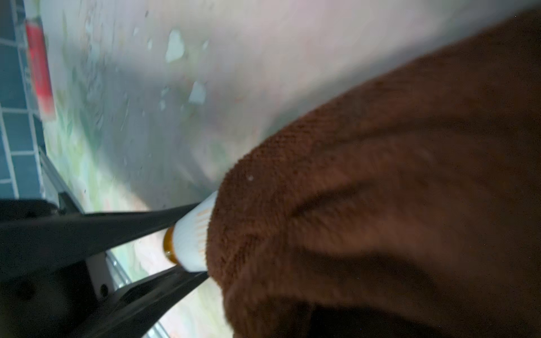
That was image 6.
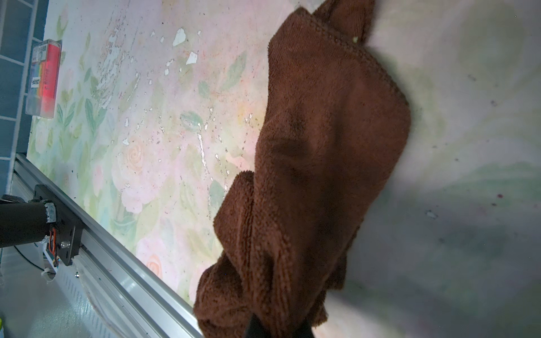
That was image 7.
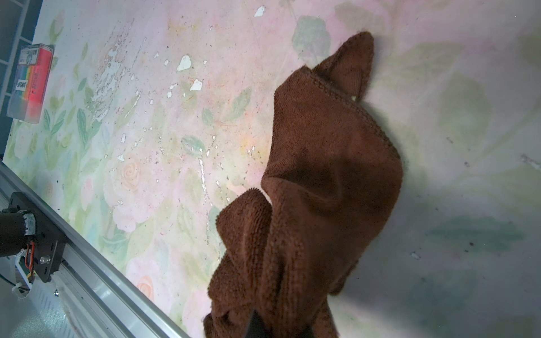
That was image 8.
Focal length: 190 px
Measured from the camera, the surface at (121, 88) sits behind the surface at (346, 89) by thirteen centimetres.
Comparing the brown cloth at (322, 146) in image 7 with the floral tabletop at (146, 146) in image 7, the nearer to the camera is the brown cloth.
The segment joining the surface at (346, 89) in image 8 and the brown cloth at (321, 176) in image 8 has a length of six centimetres.
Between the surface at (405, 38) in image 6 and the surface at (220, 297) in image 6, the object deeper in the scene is the surface at (220, 297) in image 6.
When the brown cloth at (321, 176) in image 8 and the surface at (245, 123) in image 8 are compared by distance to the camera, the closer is the brown cloth at (321, 176) in image 8.
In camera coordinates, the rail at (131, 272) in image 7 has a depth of twenty-four centimetres.
